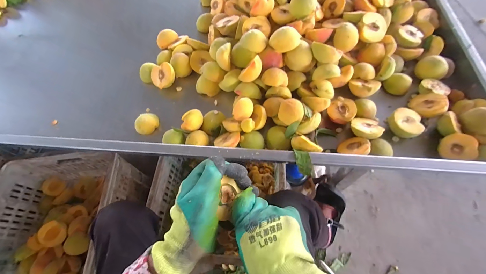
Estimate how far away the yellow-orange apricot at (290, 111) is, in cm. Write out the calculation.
Edge pixels: (287, 98), (287, 125)
Real size ≈ 5.8 cm
Apparent size = 125 - 98 = 27 px
Focal length ≈ 210 px
Distance = focal length * real size / apparent size = 210 * 5.8 / 27 = 45.1 cm
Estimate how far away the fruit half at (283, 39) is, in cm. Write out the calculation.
Edge pixels: (269, 39), (300, 39)
Real size ≈ 7.3 cm
Apparent size = 300 - 269 = 31 px
Distance = focal length * real size / apparent size = 210 * 7.3 / 31 = 49.5 cm
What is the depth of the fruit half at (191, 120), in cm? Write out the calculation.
Edge pixels: (181, 119), (203, 119)
Real size ≈ 5.0 cm
Apparent size = 203 - 181 = 22 px
Distance = focal length * real size / apparent size = 210 * 5.0 / 22 = 47.7 cm
